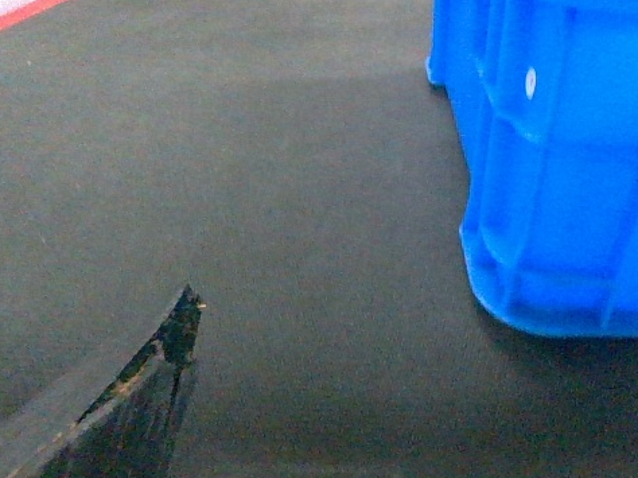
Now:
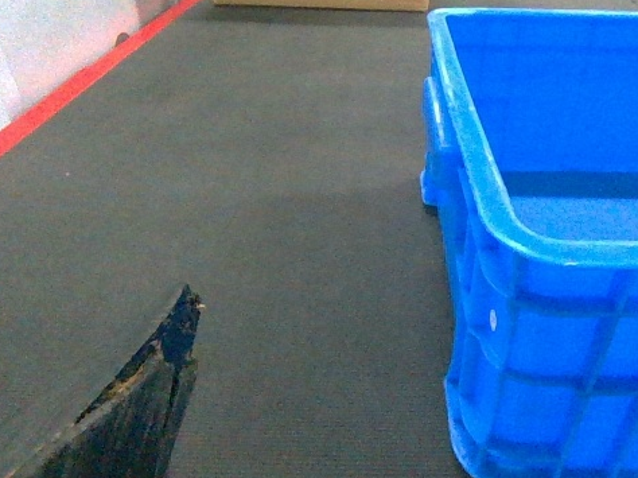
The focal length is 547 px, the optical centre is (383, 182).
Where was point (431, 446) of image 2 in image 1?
[445, 295]
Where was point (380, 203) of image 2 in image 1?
[380, 88]
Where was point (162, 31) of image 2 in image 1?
out of view
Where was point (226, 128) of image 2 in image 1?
[211, 31]
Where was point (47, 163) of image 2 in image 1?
[8, 55]
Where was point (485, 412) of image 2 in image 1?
[518, 224]
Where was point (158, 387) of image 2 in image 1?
on the gripper
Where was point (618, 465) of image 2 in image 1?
out of view
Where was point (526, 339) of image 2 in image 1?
[584, 76]
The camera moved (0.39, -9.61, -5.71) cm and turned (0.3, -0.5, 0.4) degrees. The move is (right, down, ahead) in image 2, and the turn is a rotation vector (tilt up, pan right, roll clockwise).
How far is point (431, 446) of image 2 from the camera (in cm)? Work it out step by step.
Match in image 1: (445, 295)
Lens distortion: small
Corrected for the turn = (445, 295) rotated by (-0.3, 0.5, -0.4) degrees = (451, 298)
Parallax in y = 298 − 446 = -148 px
Pixels from centre = 298 − 182 = 116 px
Depth = (focal length × move down − pixels from centre × move ahead) ÷ parallax = (547 × (-9.61) − 116 × (-5.71)) ÷ (-148) = (-5256.67 − (-662.36)) ÷ (-148) = -4594.31 ÷ (-148) = 31.0 cm
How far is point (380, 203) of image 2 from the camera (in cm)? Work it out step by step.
Match in image 1: (380, 88)
Lens distortion: small
Corrected for the turn = (380, 88) rotated by (-0.3, 0.5, -0.4) degrees = (384, 91)
Parallax in y = 91 − 203 = -112 px
Pixels from centre = 91 − 182 = -91 px
Depth = (focal length × move down − pixels from centre × move ahead) ÷ parallax = (547 × (-9.61) − (-91) × (-5.71)) ÷ (-112) = (-5256.67 − 519.61) ÷ (-112) = -5776.28 ÷ (-112) = 51.6 cm
